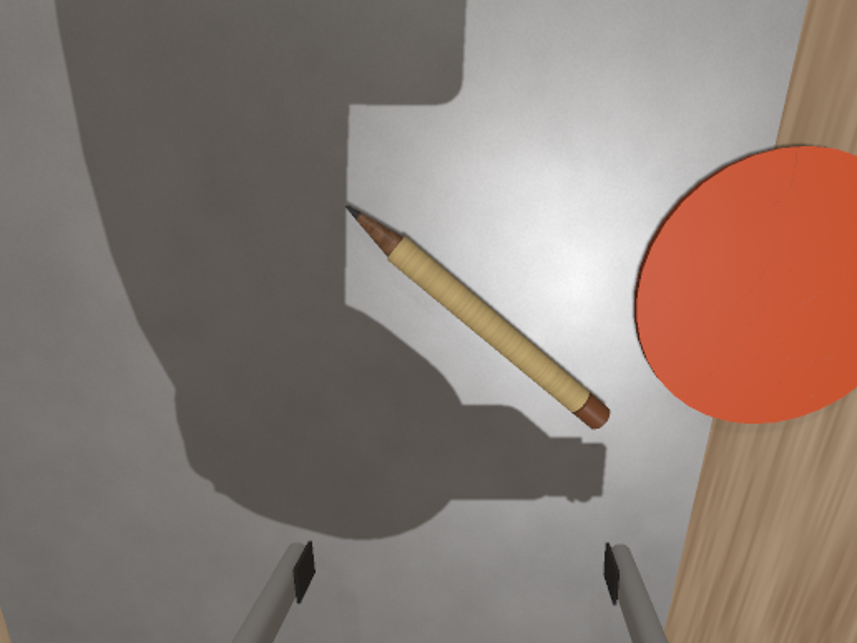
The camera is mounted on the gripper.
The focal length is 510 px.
Report the depth value at point (166, 377). [mm]
=> 189
Along the hand's up/down axis, how far is the coaster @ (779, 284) from the gripper's pointing line, in mm?
=> up by 87
how far should the hand go to the side and up or down to be in front of point (27, 414)
[mm]
=> left by 167 / up by 36
Estimate how far from the lens the pen is. [mm]
=> 170
Forward distance along the gripper's axis, fingertips to the coaster, in mm?
=> 28
Tell me if the coaster is further right than the fingers. Yes or no?
=> Yes.
